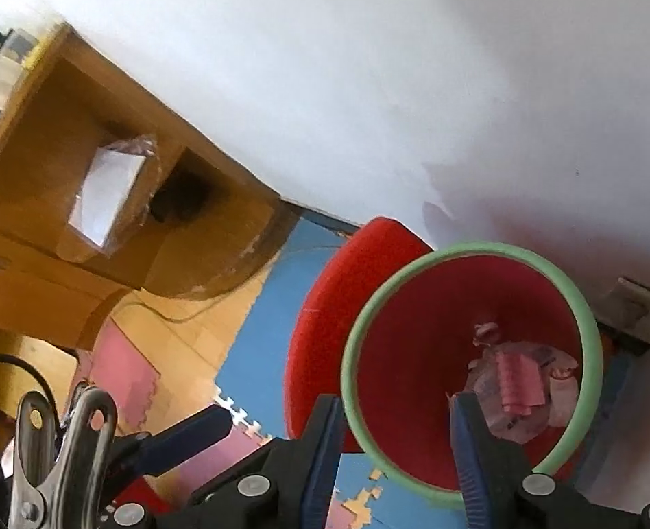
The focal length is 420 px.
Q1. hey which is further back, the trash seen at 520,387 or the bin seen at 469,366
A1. The bin.

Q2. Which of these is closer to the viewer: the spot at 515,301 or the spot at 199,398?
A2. The spot at 515,301.

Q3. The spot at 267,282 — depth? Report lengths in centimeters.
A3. 115 centimeters.

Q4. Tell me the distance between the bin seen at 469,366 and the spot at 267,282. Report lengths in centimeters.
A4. 70 centimeters.

